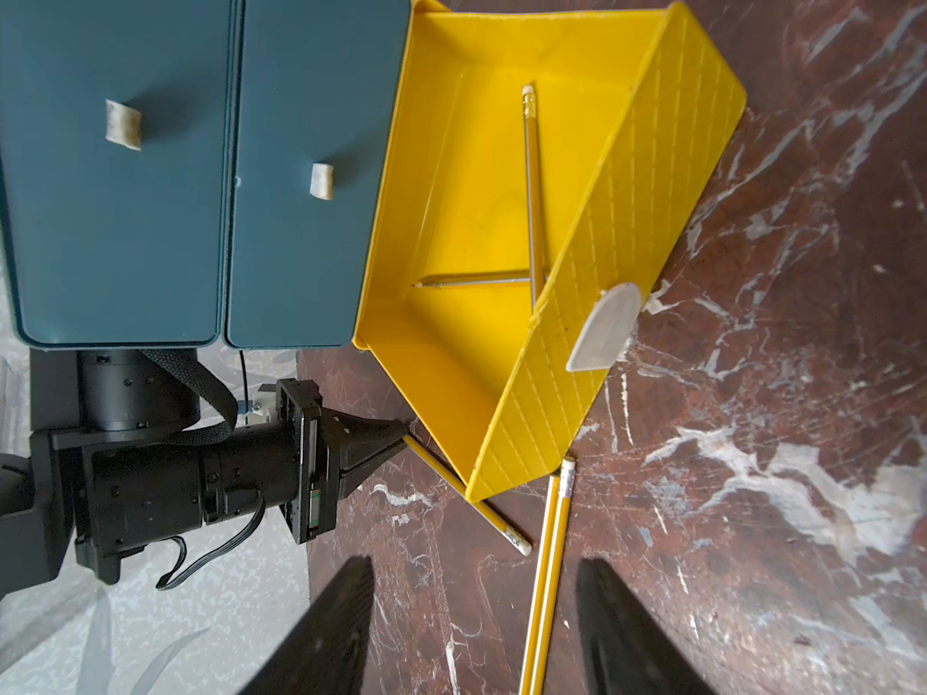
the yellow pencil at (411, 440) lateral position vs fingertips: Left 5.7 cm.
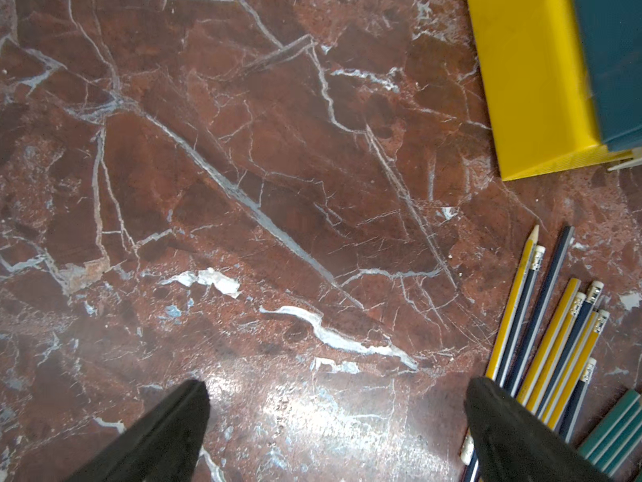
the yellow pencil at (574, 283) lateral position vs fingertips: Right 19.3 cm.
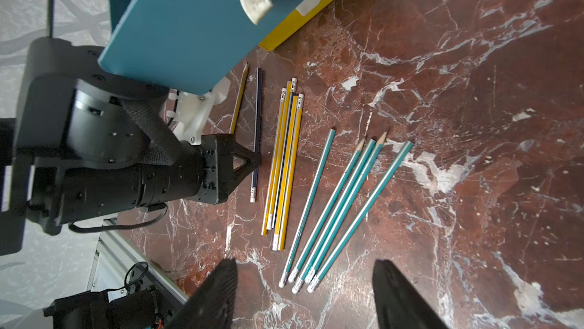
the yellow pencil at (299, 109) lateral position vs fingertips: Left 0.9 cm.
